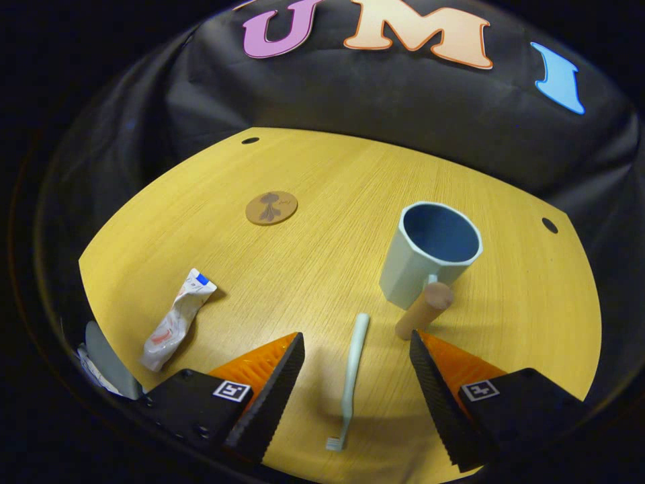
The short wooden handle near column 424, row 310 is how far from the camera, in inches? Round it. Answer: I'd estimate 5 inches.
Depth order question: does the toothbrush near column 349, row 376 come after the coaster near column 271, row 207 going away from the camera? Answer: No
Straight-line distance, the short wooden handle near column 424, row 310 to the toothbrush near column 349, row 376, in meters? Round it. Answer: Close to 0.11 meters.
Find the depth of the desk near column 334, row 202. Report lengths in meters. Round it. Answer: About 0.35 meters from the camera.
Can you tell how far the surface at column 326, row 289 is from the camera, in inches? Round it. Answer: Somewhere near 9 inches.
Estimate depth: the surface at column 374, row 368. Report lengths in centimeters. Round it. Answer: 17 centimeters or so.
